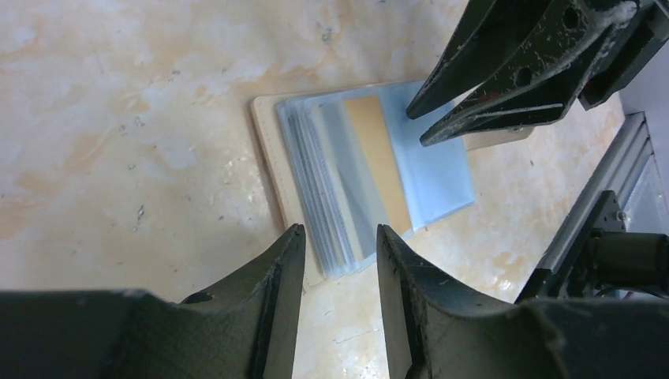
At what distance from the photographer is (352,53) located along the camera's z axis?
211 mm

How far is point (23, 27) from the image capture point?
12.4 cm

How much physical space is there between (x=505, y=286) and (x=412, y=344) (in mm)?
266

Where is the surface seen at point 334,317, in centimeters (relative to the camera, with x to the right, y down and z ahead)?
(-0.3, 7.3, 19.5)

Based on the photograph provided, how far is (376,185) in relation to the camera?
20.3 centimetres

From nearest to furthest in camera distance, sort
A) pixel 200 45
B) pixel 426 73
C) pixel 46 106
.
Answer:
1. pixel 46 106
2. pixel 200 45
3. pixel 426 73

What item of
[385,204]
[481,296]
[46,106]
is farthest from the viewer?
[385,204]

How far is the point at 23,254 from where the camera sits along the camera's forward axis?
0.121m

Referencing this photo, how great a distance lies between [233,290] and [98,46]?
0.406 feet

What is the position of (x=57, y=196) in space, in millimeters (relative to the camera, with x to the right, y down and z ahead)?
(-107, 2, 127)

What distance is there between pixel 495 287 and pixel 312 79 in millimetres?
227

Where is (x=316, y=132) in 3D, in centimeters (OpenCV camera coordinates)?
(-1.2, -3.0, 18.1)

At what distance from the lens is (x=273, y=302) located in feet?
0.261

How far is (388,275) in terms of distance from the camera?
0.106 m

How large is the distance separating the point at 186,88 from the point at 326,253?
0.105m

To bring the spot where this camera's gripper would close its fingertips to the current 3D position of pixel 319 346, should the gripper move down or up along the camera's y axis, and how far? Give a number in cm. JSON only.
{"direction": "down", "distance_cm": 6.8}

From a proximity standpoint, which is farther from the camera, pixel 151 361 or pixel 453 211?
pixel 453 211

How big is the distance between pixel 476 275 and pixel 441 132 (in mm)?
135

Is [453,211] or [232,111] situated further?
[453,211]

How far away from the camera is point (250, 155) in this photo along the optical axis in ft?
0.560

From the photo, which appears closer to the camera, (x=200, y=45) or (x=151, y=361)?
(x=151, y=361)

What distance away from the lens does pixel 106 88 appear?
0.137m

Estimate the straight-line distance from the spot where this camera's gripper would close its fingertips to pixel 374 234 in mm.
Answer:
51

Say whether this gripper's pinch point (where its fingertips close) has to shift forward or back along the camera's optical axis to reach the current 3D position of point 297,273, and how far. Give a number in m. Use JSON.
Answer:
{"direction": "back", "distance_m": 0.032}

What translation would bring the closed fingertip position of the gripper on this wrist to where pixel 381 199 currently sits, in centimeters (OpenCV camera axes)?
(2.5, -1.3, 5.5)

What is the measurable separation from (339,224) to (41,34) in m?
0.147

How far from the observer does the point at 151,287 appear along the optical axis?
0.470 feet
